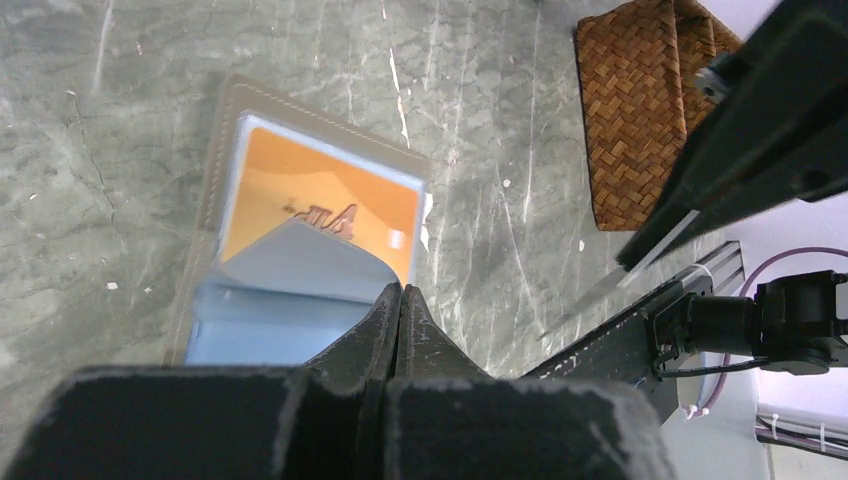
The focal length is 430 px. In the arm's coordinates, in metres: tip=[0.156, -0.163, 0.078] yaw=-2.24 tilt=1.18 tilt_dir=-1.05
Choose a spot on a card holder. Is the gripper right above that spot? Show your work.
Card holder: at (300, 270)
Spot straight below the gripper: (316, 295)
Offset right in the image ≈ -0.006 m
Offset up in the image ≈ 0.011 m
Image right, in the arm's axes = (cos(yaw), sin(yaw)) = (cos(-2.24), sin(-2.24)) = (-0.620, -0.784)
Image up, in the arm's axes = (-sin(yaw), cos(yaw)) = (0.784, -0.620)
Move = offset right * image right + offset up * image up = -0.006 * (-0.620, -0.784) + 0.011 * (0.784, -0.620) = (0.012, -0.002) m
Goal = tip + move = (0.156, -0.163) + (0.012, -0.002) = (0.168, -0.165) m
Distance to move = sqrt(0.012^2 + (-0.002)^2) = 0.012 m
Lined up (within 0.02 m)? 0.012 < 0.02, so yes
